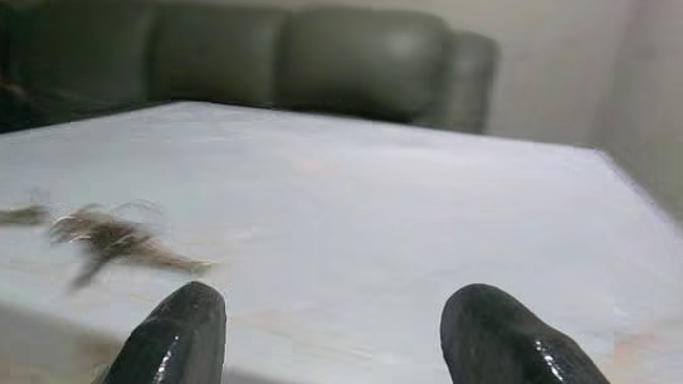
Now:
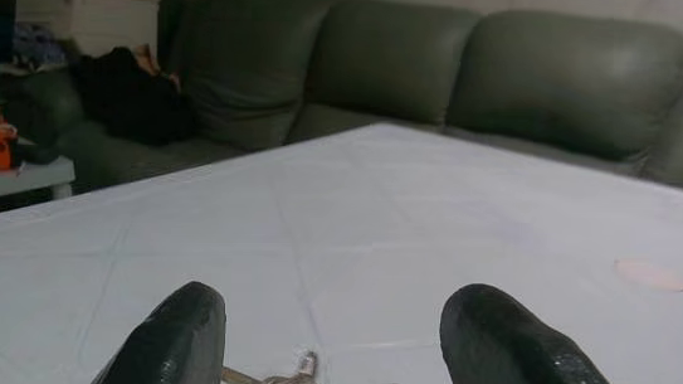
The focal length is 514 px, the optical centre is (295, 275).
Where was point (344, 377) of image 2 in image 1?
[67, 209]
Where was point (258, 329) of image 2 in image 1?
[16, 196]
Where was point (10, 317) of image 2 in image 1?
out of view
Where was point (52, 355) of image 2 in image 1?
out of view
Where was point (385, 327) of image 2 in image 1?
[110, 192]
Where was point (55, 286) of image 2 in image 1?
out of view
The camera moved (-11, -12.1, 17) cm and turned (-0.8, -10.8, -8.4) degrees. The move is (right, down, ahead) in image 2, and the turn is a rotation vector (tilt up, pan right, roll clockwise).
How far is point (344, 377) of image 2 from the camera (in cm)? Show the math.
Same point in image 1: (67, 209)
Lens distortion: small
Corrected for the turn = (67, 209) rotated by (0.8, 10.8, 8.4) degrees = (186, 182)
Disparity in y = 182 - 377 = -195 px
Pixels from centre = 182 - 275 = -93 px
Depth = (focal length * move down - pixels from centre * move ahead) / disparity = (514 * (-12.1) - (-93) * 17) / (-195) = (-6219.4 - (-1581)) / (-195) = -4638.4 / (-195) = 23.8 cm
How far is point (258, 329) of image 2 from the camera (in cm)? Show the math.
Same point in image 1: (16, 196)
Lens distortion: small
Corrected for the turn = (16, 196) rotated by (0.8, 10.8, 8.4) degrees = (144, 165)
Disparity in y = 165 - 329 = -164 px
Pixels from centre = 165 - 275 = -110 px
Depth = (focal length * move down - pixels from centre * move ahead) / disparity = (514 * (-12.1) - (-110) * 17) / (-164) = (-6219.4 - (-1870)) / (-164) = -4349.4 / (-164) = 26.5 cm
